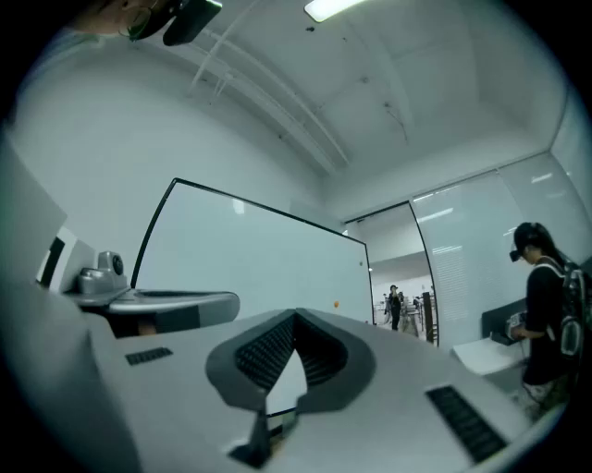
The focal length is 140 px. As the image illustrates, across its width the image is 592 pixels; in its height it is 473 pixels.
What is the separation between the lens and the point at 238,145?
3.994ft

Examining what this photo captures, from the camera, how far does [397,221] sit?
293.4cm

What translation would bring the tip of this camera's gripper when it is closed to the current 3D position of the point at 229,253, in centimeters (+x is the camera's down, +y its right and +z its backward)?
(0.6, -22.7, -35.7)

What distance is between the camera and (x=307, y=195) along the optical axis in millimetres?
1962

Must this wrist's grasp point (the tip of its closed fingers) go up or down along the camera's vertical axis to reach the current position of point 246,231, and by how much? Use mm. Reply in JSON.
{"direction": "up", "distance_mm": 74}

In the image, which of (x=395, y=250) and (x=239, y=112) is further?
(x=395, y=250)

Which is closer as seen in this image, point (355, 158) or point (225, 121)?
point (225, 121)

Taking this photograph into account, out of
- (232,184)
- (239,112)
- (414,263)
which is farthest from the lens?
(414,263)

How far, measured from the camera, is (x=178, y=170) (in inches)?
28.62

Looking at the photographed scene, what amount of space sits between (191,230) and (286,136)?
2.02m

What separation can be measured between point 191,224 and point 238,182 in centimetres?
86.0

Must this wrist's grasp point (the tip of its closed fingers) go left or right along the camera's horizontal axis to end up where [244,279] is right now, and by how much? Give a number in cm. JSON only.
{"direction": "left", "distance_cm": 17.4}

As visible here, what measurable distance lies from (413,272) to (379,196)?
2.50 metres

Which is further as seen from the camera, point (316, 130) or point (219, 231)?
point (316, 130)

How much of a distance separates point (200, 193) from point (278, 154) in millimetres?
1557

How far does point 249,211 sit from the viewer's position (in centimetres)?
56.2

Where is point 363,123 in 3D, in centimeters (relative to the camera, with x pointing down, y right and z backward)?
(-175.0, 104.0, -167.1)

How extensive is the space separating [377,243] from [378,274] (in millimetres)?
1717

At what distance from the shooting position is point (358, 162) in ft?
6.65

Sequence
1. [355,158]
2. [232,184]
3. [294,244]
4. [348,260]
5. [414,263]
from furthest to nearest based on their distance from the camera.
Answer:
[414,263]
[355,158]
[232,184]
[348,260]
[294,244]

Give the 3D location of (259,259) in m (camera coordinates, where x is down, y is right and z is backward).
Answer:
(0.086, -0.141, -0.521)

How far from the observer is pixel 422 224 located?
3.976 feet

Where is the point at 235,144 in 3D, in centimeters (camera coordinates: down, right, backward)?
(-93.3, -61.4, -119.3)

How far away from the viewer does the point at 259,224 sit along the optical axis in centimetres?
57.0

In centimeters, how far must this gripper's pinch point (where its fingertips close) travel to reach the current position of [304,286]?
51.2

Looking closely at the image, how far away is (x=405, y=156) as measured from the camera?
1.50m

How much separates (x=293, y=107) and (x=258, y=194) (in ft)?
4.63
